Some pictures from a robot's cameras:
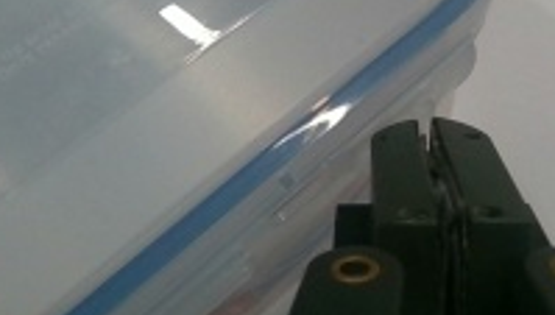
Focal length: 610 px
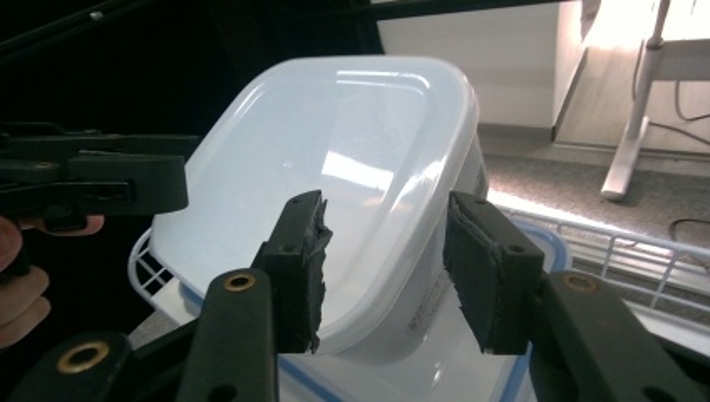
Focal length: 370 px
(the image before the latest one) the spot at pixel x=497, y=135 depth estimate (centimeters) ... 16
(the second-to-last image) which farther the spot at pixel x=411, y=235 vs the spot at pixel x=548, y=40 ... spot at pixel x=548, y=40
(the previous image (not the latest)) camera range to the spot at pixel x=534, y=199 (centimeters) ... 15
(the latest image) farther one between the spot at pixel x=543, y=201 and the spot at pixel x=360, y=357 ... spot at pixel x=543, y=201
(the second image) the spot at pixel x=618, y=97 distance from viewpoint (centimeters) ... 168
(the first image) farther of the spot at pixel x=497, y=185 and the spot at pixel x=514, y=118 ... spot at pixel x=514, y=118
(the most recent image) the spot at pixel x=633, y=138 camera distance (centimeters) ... 142
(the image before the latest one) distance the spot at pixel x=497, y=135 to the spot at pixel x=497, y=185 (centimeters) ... 9
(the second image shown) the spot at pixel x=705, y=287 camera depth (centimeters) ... 96
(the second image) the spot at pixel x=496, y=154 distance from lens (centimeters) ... 166
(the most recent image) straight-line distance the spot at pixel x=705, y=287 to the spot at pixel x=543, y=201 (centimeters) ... 52
